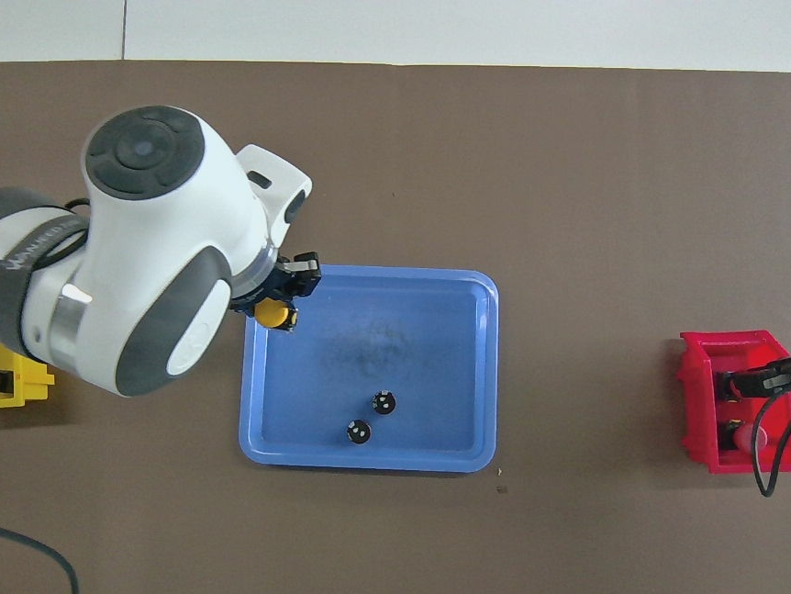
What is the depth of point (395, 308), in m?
0.857
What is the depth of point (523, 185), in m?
0.883
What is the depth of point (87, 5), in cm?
91.5
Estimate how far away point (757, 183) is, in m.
0.881
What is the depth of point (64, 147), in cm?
88.5
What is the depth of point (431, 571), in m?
0.818
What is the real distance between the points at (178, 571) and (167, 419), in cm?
19.8
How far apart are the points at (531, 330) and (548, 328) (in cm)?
2.3
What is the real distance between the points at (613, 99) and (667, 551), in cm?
62.1
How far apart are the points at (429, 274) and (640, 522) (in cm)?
42.9
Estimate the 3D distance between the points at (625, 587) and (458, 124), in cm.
66.3
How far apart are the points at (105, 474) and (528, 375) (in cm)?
57.7
